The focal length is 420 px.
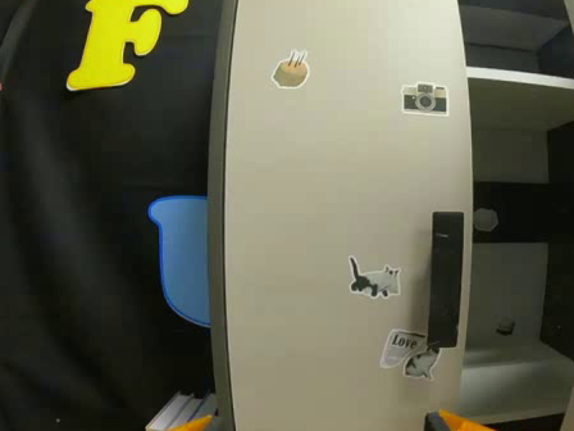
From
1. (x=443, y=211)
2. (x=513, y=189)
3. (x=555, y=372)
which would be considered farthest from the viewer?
(x=513, y=189)

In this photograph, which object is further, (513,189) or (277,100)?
(513,189)

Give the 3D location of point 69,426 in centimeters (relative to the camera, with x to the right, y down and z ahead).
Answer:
(-57.8, 60.3, 81.9)

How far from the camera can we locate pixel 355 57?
392 mm

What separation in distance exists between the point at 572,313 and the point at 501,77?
1.456 feet

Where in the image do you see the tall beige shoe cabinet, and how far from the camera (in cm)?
(340,146), 39.2 cm

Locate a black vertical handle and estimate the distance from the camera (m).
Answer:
[446,278], 0.344 m

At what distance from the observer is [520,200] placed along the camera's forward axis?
642 mm

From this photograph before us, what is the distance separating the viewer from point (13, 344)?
30.75 inches

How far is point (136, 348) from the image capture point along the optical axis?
0.826m

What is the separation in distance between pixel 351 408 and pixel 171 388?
582 mm

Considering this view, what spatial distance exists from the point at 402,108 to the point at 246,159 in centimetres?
16.6

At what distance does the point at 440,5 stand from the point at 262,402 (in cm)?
53.9

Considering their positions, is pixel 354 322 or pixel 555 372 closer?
pixel 354 322

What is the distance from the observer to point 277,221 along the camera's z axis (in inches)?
15.75

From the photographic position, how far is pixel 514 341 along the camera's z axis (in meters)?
0.639

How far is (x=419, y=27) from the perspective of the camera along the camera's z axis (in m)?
0.383

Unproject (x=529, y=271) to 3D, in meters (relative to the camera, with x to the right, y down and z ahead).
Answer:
(0.441, 0.114, 0.646)

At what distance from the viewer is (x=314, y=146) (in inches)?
15.57
